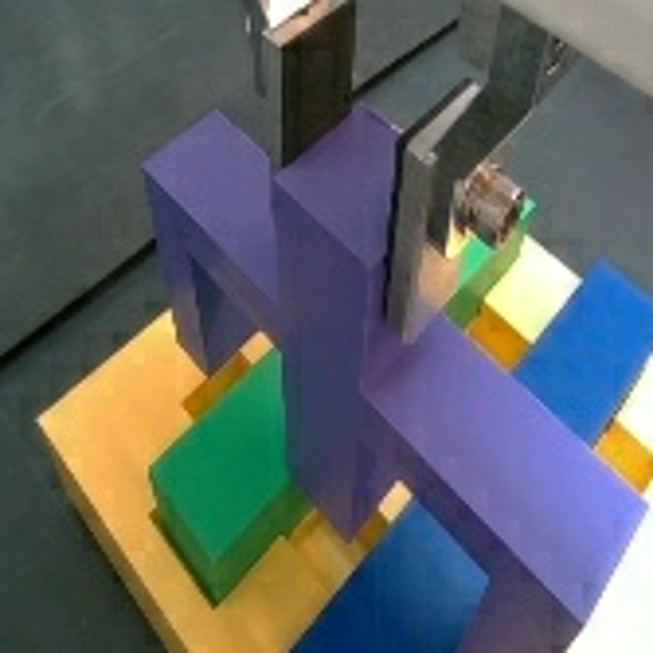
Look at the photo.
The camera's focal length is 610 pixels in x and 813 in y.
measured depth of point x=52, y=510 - 11.3 inches
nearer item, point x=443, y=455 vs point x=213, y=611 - point x=443, y=455
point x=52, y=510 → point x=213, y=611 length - 4.5 inches
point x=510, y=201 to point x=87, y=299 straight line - 11.7 inches
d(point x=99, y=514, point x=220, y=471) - 2.2 inches
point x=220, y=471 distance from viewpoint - 8.4 inches
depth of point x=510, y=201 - 4.4 inches
